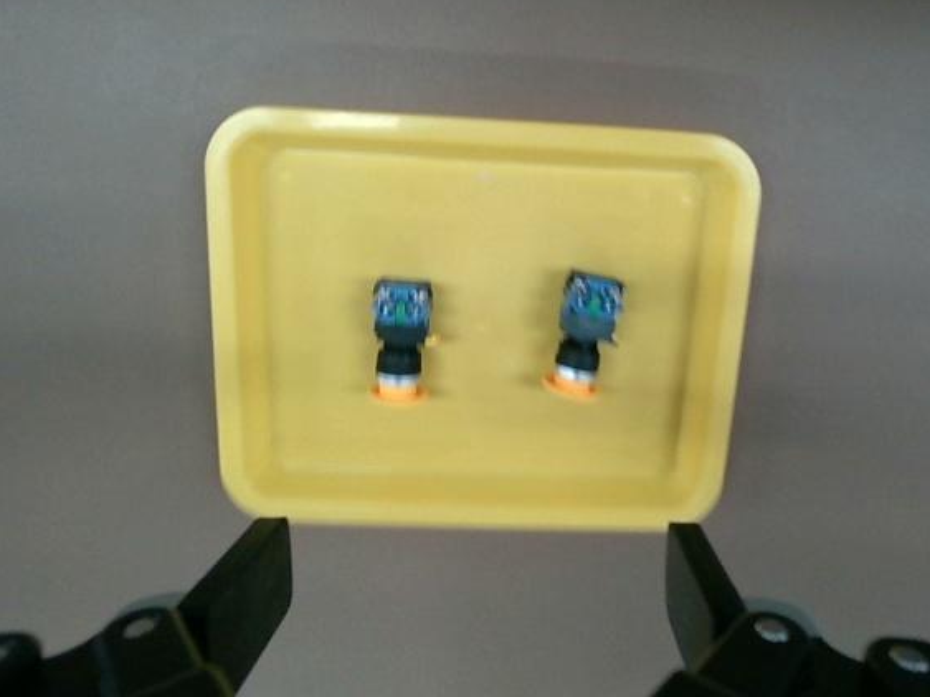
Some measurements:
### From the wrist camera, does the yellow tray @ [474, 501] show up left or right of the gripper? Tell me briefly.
Going by the photo, left.

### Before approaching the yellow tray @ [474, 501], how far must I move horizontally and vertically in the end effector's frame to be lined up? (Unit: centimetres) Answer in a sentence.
Move the gripper 2.3 centimeters to the left and 10.7 centimeters down.

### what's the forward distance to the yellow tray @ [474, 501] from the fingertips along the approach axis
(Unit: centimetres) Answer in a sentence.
That'd be 26.3 centimeters.

